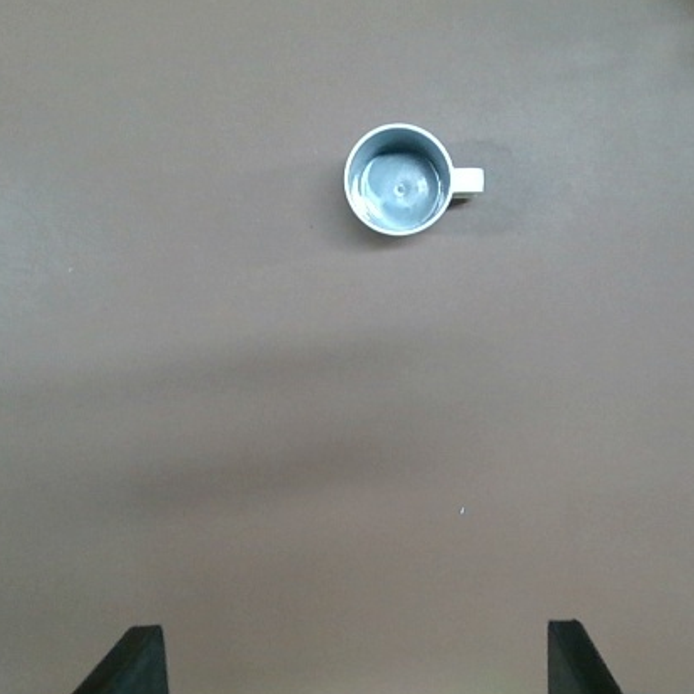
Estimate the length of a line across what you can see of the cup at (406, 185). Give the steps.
Real size ≈ 9.4 cm
Edge pixels: (375, 229), (438, 140)
Size in the image = √((438 - 375)² + (229 - 140)²) = 109 px
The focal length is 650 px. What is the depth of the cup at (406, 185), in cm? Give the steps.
Distance = focal length × real size / size in the image = 650 × 9.4 / 109 = 56.1 cm
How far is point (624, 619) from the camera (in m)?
0.678
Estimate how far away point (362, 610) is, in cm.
68.2
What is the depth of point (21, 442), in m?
0.648
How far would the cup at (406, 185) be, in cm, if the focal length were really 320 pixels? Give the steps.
Distance = focal length × real size / size in the image = 320 × 9.4 / 109 = 27.6 cm
